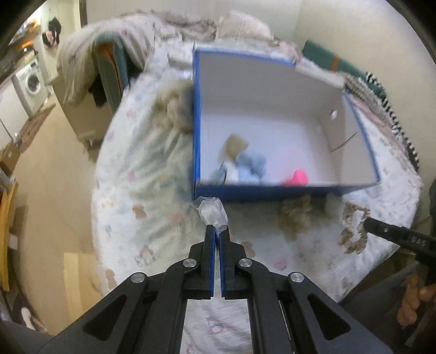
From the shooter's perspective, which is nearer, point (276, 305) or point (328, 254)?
point (276, 305)

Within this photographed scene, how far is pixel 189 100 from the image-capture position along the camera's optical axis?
30.1 cm

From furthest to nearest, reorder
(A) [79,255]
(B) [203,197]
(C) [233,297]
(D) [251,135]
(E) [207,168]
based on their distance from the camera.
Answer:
(A) [79,255] → (D) [251,135] → (E) [207,168] → (B) [203,197] → (C) [233,297]

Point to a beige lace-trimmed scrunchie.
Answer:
(354, 229)

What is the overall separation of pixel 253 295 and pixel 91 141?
1191 millimetres

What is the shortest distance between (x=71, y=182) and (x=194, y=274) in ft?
3.71

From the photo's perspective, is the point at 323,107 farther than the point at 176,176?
Yes

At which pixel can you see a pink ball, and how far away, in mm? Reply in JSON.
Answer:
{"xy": [298, 177], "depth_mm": 262}

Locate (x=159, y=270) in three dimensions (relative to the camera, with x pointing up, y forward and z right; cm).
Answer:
(-11.7, 20.0, -7.9)

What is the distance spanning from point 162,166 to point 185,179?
5.3 cm

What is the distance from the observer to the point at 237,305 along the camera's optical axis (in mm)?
182

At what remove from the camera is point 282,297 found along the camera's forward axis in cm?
6.3

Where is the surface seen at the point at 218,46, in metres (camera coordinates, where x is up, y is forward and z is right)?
(0.827, 0.752, 0.013)

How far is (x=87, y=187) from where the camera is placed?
30.18 inches

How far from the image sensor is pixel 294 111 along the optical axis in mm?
359

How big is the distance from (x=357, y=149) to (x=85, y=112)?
109.1 cm

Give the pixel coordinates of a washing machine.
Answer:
(30, 81)

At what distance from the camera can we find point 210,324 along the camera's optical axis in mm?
166

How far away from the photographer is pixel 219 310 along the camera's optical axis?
0.18 m

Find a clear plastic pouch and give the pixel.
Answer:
(211,211)

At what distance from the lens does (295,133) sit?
0.34m
